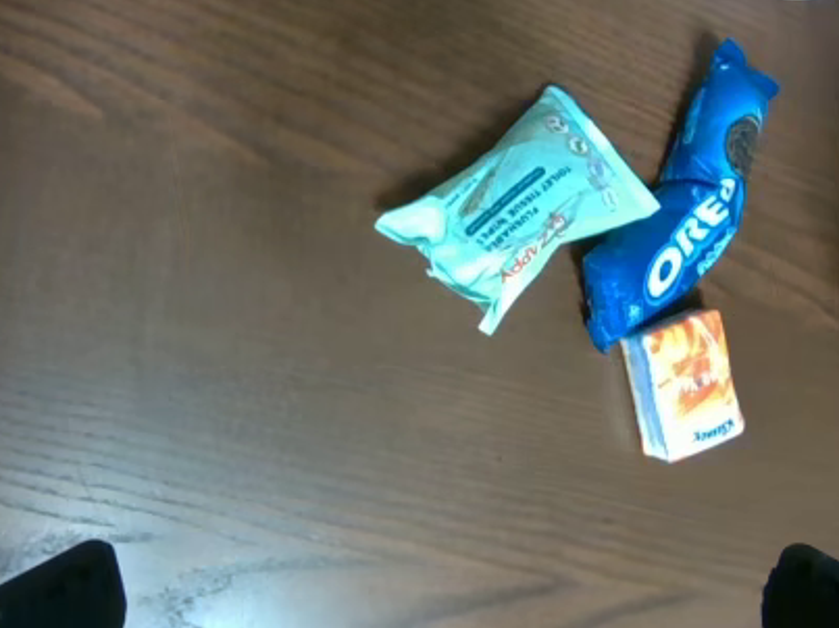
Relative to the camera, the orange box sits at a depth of three hundred sixty-four millimetres.
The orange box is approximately fifty-four millimetres in width.
